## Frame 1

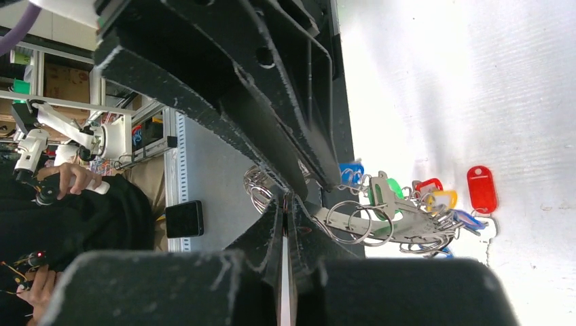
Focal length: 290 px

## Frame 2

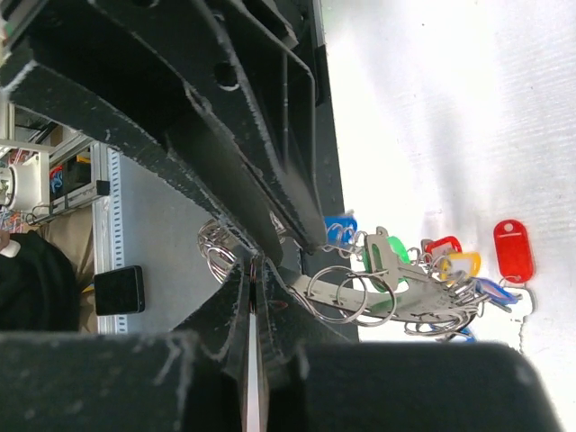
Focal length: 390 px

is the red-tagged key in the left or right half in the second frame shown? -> Right.
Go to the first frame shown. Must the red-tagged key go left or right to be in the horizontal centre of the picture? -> Left.
